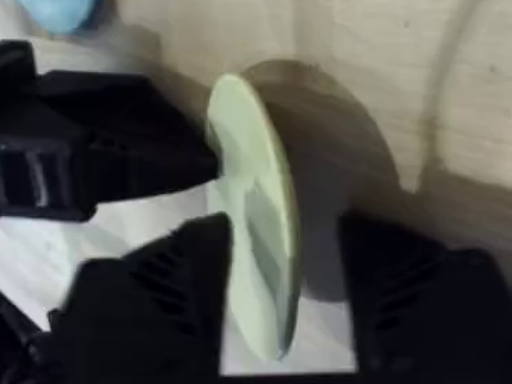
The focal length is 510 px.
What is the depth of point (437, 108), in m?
0.16
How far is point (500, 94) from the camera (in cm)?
14.8
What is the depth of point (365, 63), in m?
0.17
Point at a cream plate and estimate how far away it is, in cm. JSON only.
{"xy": [258, 251], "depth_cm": 19.2}
